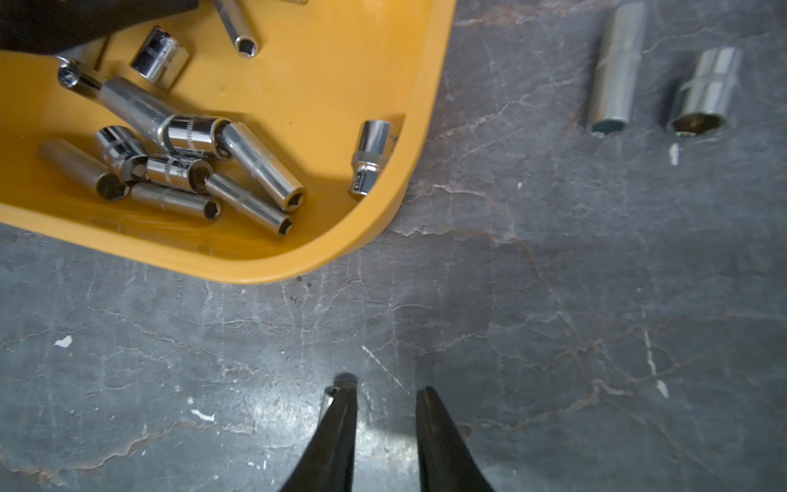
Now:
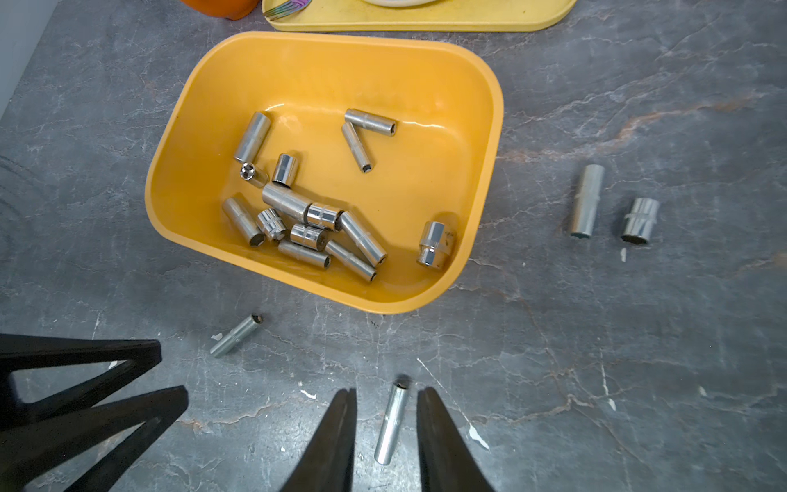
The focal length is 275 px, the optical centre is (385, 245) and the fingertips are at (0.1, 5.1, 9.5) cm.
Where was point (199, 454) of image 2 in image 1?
out of view
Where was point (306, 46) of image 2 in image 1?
out of view
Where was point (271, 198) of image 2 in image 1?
[116, 105]
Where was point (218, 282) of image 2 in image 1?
[60, 259]
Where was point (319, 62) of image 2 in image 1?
out of view
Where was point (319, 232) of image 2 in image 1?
[193, 162]
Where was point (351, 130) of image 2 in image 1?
out of view
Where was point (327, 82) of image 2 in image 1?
out of view
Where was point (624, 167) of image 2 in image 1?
[673, 14]
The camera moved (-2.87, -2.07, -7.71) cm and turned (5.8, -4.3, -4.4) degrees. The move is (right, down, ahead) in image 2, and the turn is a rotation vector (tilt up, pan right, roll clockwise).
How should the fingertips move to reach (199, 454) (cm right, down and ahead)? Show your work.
Same point in image 1: out of view, so can't triangulate
Depth by eye ≈ 22.5 cm
Right of the camera ≈ -15.2 cm
Down from the camera ≈ 16.0 cm
From the fingertips = (right, down, depth) - fingertips = (-15.2, 16.0, 22.5) - (0.1, 5.1, 9.5) = (-15.3, 10.9, 13.0) cm
Between the fingers? no
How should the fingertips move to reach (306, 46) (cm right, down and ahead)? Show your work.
Same point in image 1: out of view, so can't triangulate
Depth by eye ≈ 20.9 cm
Right of the camera ≈ -6.0 cm
Down from the camera ≈ -14.1 cm
From the fingertips = (right, down, depth) - fingertips = (-6.0, -14.1, 20.9) - (0.1, 5.1, 9.5) = (-6.1, -19.2, 11.4) cm
Between the fingers? no
